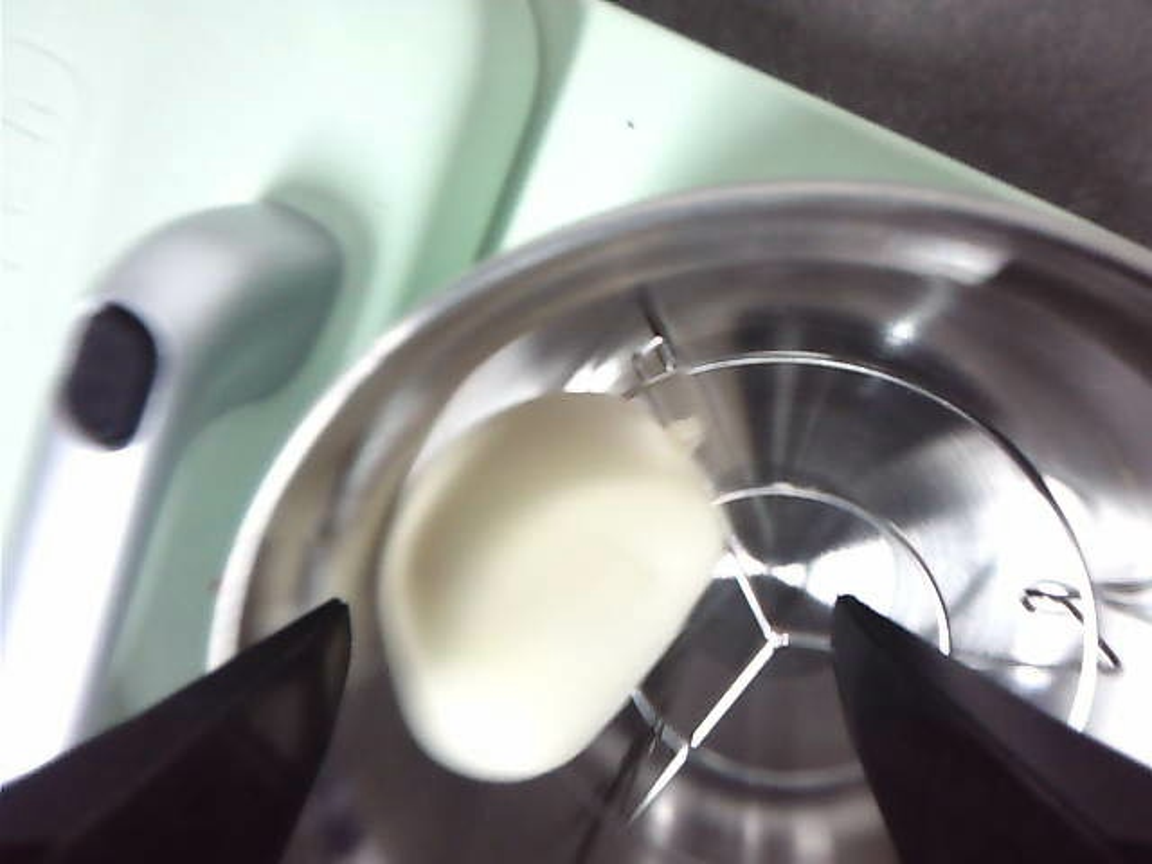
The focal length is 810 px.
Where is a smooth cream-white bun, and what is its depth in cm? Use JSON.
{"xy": [540, 578], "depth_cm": 12.4}
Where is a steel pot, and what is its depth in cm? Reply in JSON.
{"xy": [900, 225], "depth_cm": 11.8}
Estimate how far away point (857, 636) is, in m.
0.11
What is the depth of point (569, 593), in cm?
12.6
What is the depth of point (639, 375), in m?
0.17
